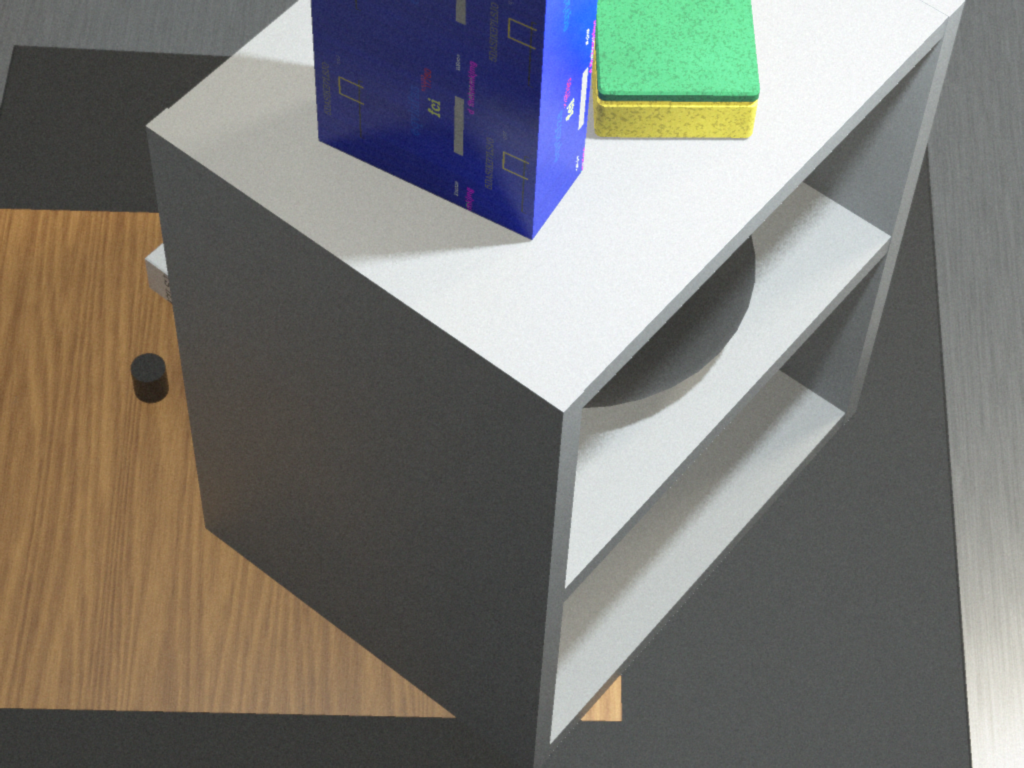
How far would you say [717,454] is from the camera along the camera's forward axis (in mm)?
1245

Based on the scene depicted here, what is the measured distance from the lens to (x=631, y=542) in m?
1.213

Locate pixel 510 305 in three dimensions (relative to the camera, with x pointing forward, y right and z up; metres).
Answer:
(0.921, -0.001, 0.030)

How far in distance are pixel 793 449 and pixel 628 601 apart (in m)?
0.127

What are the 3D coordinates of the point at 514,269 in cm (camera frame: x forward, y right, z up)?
(93.1, 0.1, 4.4)

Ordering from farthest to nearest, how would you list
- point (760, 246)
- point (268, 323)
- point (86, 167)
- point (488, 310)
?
point (86, 167) → point (760, 246) → point (268, 323) → point (488, 310)

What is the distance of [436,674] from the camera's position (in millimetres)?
1149

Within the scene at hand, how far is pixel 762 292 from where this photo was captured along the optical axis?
111.6 centimetres

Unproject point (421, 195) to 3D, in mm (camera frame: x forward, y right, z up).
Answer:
(950, -36, 75)

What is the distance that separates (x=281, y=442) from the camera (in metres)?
1.087

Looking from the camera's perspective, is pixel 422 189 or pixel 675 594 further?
pixel 675 594

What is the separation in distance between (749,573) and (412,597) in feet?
0.662

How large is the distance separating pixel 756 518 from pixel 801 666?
0.277 ft

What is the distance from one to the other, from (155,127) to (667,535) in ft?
1.248

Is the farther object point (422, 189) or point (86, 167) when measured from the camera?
point (86, 167)

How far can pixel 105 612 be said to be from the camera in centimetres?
119.6

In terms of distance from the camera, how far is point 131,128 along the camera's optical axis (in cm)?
137.3

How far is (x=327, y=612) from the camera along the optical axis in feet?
3.904

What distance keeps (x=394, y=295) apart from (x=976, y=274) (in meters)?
1.251

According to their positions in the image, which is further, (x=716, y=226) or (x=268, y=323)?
(x=268, y=323)

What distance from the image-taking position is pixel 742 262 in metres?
1.100

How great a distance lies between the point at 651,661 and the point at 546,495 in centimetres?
26.5

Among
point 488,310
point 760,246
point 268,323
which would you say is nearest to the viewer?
point 488,310
